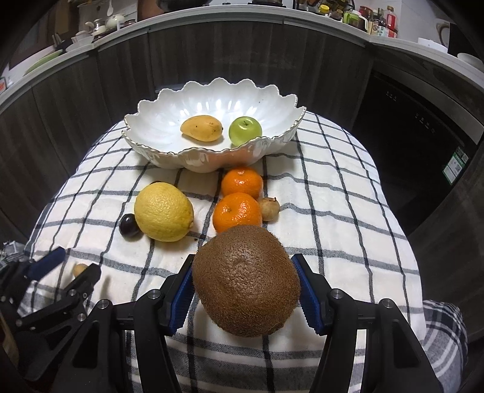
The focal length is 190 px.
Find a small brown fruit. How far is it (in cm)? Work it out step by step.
Location: (269, 208)
Opposite edges: (267, 197), (273, 220)
Apparent size = sqrt((273 - 267)^2 + (220 - 197)^2) = 24 px
True size: about 2.5 cm
Depth = focal length * true size / apparent size = 190 * 2.5 / 24 = 19.8 cm
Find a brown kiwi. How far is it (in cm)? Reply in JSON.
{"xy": [245, 280], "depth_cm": 7.7}
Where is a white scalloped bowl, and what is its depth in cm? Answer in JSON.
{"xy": [151, 133], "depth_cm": 27.1}
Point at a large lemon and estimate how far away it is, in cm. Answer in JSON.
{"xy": [163, 211], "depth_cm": 14.6}
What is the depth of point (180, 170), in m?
0.245
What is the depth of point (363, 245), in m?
0.184
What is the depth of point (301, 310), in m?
0.141
